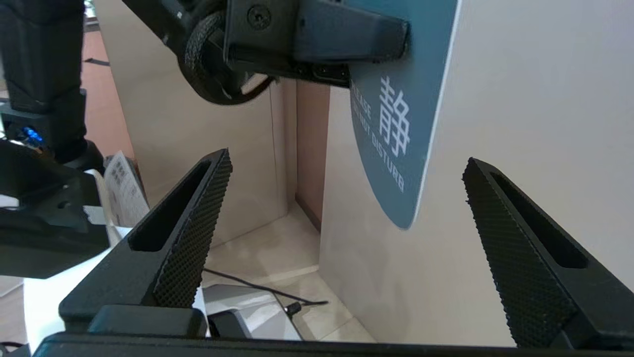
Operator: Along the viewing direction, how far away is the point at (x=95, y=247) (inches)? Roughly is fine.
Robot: 9
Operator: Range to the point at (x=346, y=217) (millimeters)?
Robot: 765
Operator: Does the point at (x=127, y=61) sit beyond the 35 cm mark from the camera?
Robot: yes
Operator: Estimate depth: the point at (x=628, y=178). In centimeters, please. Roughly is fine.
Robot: 29
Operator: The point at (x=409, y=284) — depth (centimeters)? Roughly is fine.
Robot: 67
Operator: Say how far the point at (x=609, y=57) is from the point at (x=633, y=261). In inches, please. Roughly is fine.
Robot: 8
